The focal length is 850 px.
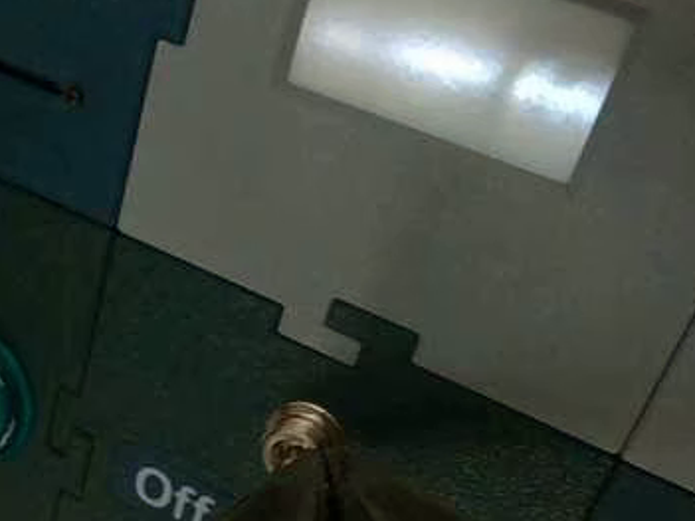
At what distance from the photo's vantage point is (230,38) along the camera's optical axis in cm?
14.5

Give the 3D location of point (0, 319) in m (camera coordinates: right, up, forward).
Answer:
(-0.074, -0.013, 0.173)

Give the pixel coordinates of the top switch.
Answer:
(299, 434)

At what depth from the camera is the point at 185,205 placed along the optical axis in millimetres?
154

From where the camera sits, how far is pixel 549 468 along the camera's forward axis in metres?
0.141

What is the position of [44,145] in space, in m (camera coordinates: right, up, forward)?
(-0.059, 0.022, 0.161)

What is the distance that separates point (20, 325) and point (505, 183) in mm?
103

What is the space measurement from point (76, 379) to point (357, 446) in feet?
0.202

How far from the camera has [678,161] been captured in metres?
0.126

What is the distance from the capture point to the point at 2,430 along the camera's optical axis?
174mm

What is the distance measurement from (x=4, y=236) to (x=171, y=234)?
0.130 ft

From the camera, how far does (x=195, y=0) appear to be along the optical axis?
5.74 inches

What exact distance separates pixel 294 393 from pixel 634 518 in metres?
0.061

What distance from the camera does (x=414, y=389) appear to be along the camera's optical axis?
0.146m

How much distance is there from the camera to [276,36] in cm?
14.3

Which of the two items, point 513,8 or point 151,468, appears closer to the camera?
point 513,8

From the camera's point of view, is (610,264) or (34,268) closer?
(610,264)
